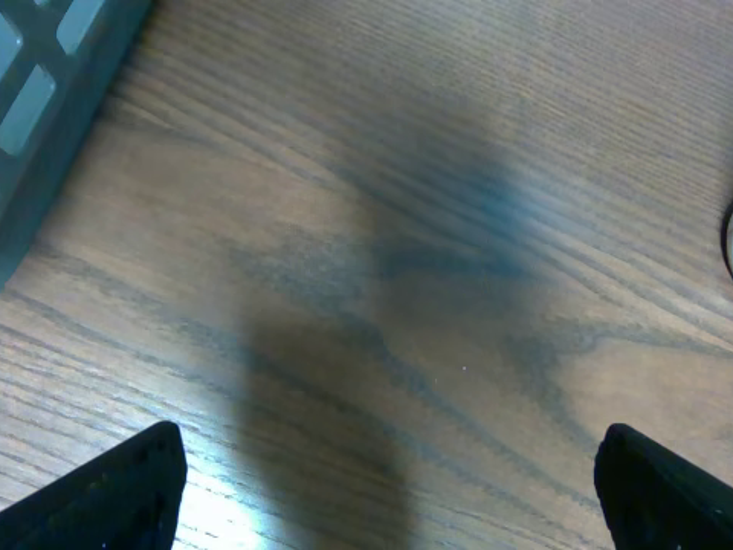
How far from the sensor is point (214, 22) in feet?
0.693

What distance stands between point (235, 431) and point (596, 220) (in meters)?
0.172

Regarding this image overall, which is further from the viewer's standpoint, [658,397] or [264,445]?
[658,397]

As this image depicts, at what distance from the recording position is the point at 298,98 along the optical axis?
20.9 centimetres

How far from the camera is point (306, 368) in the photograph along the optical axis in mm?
188

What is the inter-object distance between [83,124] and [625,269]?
228mm

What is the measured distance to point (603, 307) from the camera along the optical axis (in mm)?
207

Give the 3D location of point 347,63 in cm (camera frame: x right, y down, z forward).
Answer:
(-0.8, -9.1, 21.4)

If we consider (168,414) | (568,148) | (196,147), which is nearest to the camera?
(168,414)

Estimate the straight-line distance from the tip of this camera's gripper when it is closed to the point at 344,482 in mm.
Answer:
97

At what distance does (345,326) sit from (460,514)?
83mm

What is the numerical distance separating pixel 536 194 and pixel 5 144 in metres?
0.193

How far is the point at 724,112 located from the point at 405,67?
0.160 meters

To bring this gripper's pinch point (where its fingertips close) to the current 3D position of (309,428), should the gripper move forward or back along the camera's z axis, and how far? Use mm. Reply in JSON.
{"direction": "forward", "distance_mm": 89}

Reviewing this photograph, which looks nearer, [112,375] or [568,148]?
[112,375]

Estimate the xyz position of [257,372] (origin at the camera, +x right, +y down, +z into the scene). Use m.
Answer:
(-0.040, 0.036, 0.185)

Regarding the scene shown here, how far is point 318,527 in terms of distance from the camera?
7.00 inches

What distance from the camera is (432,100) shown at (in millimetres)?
216

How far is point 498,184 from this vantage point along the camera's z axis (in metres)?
0.212

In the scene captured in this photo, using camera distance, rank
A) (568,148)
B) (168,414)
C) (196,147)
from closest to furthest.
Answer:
1. (168,414)
2. (196,147)
3. (568,148)

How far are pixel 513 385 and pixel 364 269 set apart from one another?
0.248ft

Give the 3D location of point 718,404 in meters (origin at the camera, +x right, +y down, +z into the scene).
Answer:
(0.151, 0.055, 0.204)

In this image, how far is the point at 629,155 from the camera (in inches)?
8.77

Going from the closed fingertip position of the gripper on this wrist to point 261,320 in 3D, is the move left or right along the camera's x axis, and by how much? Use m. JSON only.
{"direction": "left", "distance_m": 0.042}

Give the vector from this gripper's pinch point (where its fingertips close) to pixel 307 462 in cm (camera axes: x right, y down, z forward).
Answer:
(-2.4, 3.4, 8.6)

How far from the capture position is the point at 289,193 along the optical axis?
20.0 cm
